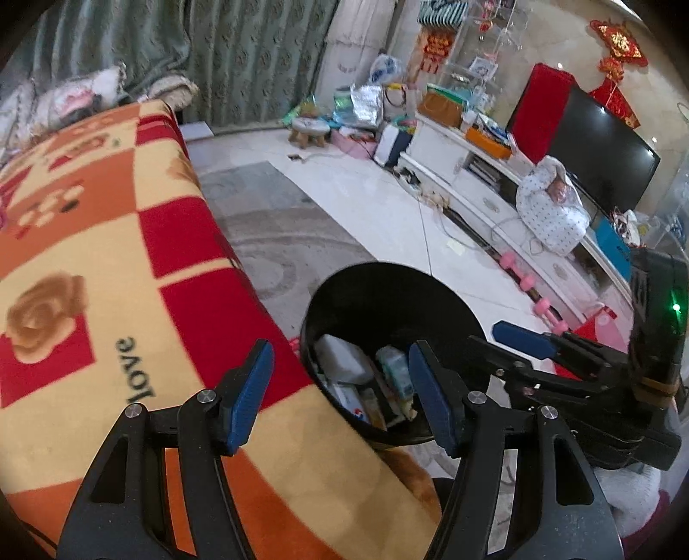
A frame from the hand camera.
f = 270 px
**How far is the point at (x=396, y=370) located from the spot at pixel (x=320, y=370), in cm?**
Around 11.0cm.

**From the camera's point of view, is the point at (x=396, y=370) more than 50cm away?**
Nope.

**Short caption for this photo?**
Robot grippers in a cluttered bedroom

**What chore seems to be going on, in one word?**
tidying

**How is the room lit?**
brightly and fairly evenly

